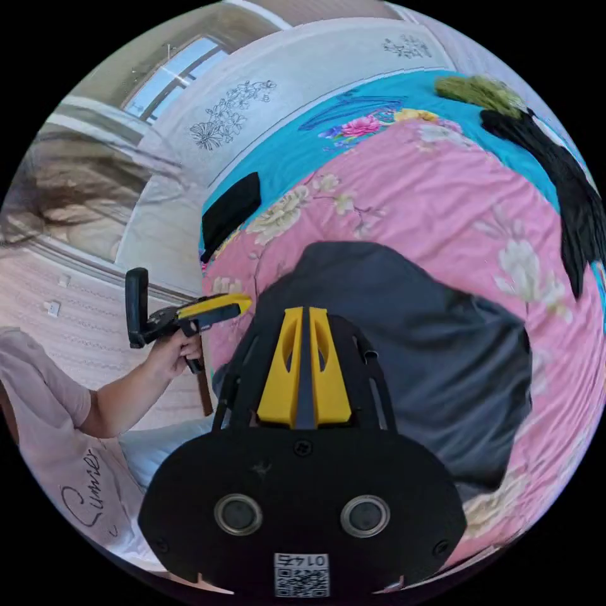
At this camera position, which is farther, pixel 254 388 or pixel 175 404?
pixel 175 404

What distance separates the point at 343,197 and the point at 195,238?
3.542 ft

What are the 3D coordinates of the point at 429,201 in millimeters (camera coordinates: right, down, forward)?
(197, -170, 207)

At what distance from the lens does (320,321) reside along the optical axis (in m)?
0.104

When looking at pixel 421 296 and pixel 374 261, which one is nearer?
pixel 421 296

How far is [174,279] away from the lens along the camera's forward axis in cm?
119.7

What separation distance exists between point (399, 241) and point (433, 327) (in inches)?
5.14

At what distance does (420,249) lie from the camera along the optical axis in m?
0.208

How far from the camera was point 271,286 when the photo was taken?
0.325m

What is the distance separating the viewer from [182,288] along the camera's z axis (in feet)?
4.319

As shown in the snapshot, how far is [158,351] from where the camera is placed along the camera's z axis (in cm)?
19.7

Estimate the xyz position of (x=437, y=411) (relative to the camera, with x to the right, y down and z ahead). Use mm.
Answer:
(155, 119, 151)

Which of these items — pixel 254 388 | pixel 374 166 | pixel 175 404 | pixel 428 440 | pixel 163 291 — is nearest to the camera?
pixel 254 388

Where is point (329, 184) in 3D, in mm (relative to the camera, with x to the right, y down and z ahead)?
(55, -275, 331)

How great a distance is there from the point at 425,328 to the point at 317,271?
7.10 inches

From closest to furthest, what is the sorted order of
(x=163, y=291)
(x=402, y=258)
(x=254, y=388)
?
(x=254, y=388) → (x=402, y=258) → (x=163, y=291)

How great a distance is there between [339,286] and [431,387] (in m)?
0.181

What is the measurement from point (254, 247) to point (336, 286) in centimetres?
23.8

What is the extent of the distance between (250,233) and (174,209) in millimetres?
800

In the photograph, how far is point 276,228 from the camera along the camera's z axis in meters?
0.372

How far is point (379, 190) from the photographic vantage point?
260 millimetres

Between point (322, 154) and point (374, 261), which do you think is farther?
point (322, 154)

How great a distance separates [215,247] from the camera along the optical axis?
0.527m
